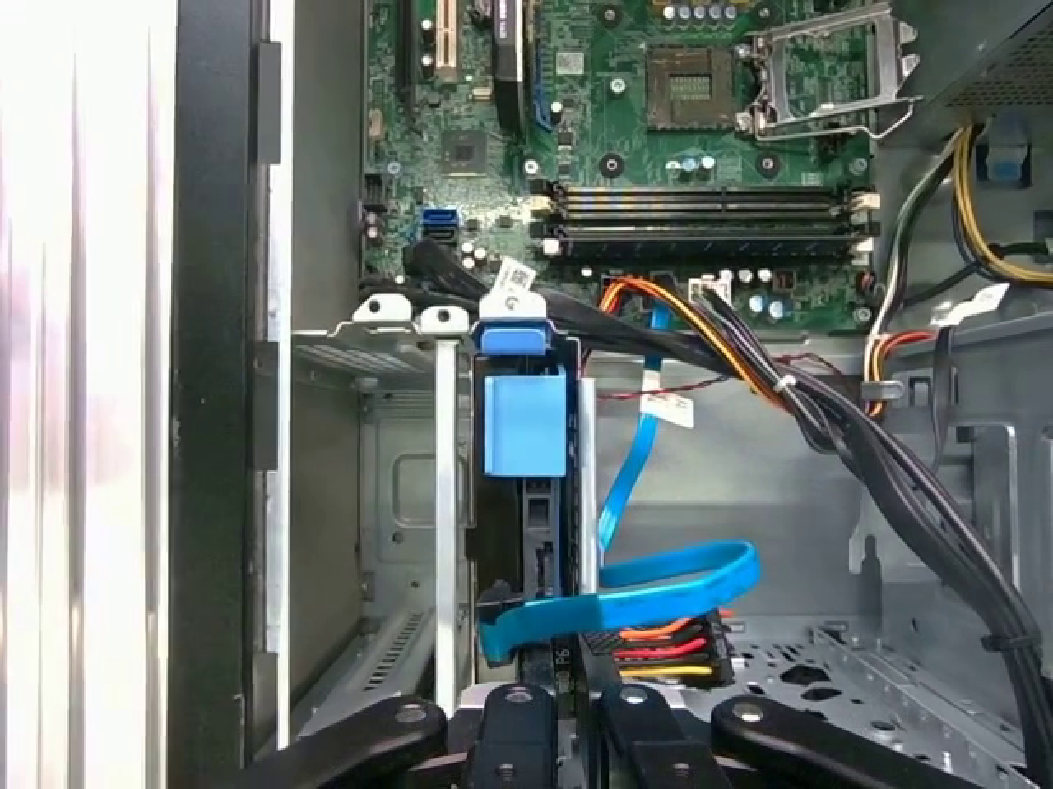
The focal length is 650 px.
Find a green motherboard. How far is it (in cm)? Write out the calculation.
Position in the image: (637, 86)
Edges: (367, 166), (869, 166)
Apparent span = 869 − 367 = 502 px
True span ≈ 24.1 cm
Distance = focal length × true span ÷ apparent span = 650 × 24.1 ÷ 502 = 31.2 cm
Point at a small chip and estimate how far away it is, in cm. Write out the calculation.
Position in the image: (463, 147)
Edges: (463, 130), (463, 175)
Apparent span = 175 − 130 = 45 px
True span ≈ 2.2 cm
Distance = focal length × true span ÷ apparent span = 650 × 2.2 ÷ 45 = 31.8 cm
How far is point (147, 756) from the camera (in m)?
0.327
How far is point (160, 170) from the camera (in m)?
0.338
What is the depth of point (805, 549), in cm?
32.3
